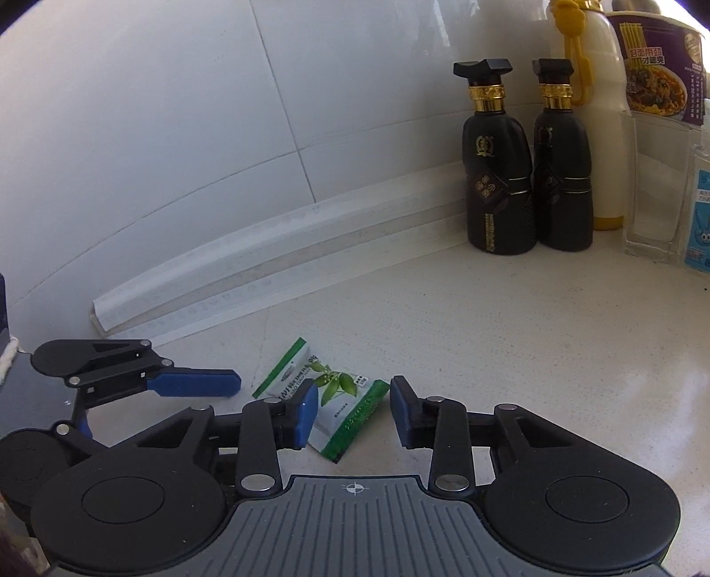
Operator: depth of the white skirting seen at 266,275
Tell me briefly.
Robot: 9.1 inches.
Operator: Tell me the distance from the camera to the surface at 147,248. Tell me briefly.
Robot: It's about 8.0 inches away.
Operator: what depth is the surface at 140,75 at
Tell me briefly.
Robot: 5.5 inches from the camera.
Operator: Tell me the distance from the viewpoint to the surface at 132,351. Tell me briefly.
Robot: The depth is 5.4 inches.
Operator: The surface at 641,320 or the surface at 81,225: which one is farther away from the camera? Tell me briefly.
Robot: the surface at 81,225
Operator: Say the depth of the surface at 131,428. Tell me briefly.
Robot: I'd estimate 7.2 inches.
Operator: Camera distance of the surface at 562,124? Tell me briefly.
Robot: Roughly 6.4 inches.
